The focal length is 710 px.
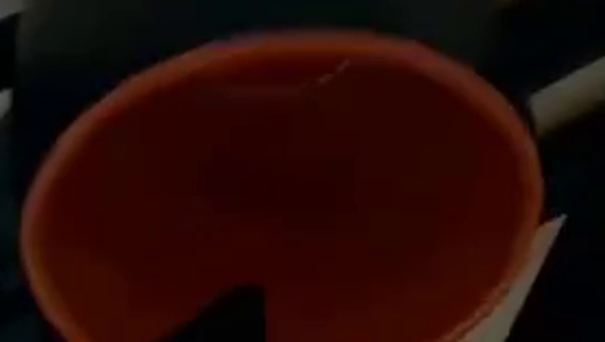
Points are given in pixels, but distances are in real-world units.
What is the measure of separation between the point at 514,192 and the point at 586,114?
14.4cm

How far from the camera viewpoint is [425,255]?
0.138 metres

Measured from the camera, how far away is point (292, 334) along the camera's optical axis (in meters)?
0.140

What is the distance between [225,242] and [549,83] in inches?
4.78

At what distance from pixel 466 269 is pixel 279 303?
3.9cm

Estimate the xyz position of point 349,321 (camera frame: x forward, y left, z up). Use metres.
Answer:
(0.141, -0.010, -0.030)

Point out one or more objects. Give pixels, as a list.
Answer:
- mug [281, 210]

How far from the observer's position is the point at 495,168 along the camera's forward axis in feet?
0.379

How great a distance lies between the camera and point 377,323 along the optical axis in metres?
0.139

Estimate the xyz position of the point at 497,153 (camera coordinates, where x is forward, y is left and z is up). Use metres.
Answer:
(0.111, -0.031, 0.003)

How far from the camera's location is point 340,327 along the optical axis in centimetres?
14.1

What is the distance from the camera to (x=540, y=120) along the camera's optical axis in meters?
0.240

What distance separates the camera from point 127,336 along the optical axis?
12.6 centimetres

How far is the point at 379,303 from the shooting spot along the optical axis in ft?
0.462
